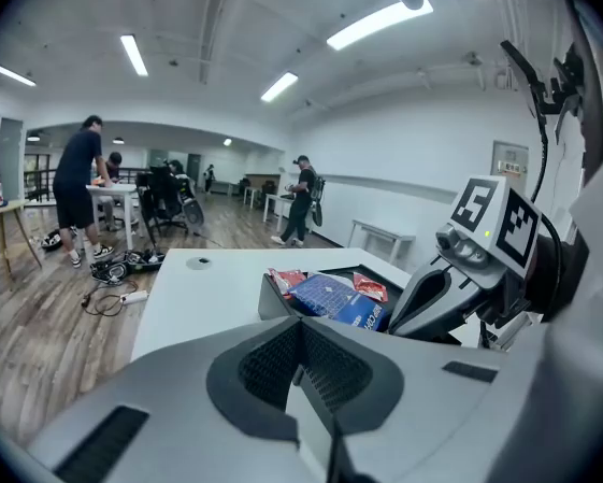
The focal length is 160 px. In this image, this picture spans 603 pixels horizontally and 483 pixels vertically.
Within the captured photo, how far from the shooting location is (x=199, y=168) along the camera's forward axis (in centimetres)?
429.3

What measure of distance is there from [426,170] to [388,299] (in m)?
2.536

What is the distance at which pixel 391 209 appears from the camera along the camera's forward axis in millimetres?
2405

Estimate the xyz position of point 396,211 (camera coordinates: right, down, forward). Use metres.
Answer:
(1.498, -0.472, 2.348)

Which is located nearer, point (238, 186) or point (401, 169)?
point (401, 169)

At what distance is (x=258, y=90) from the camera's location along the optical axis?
3.001 m

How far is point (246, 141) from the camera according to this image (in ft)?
12.667

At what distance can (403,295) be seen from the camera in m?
0.182

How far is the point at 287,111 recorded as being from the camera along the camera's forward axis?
3.701 metres

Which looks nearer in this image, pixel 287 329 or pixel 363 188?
pixel 287 329

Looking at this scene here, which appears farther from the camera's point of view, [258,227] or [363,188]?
[258,227]

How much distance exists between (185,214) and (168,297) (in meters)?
2.482

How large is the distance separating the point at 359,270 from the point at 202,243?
241.3cm

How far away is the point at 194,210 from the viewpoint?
2200 millimetres

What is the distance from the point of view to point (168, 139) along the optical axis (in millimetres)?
3155

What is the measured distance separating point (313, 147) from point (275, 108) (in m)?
1.648

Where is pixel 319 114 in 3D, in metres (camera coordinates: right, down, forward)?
(0.469, -3.169, 3.424)

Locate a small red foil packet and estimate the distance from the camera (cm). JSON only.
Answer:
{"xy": [286, 280], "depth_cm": 24.1}

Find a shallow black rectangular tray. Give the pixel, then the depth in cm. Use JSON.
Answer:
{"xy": [275, 298], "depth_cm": 20.7}
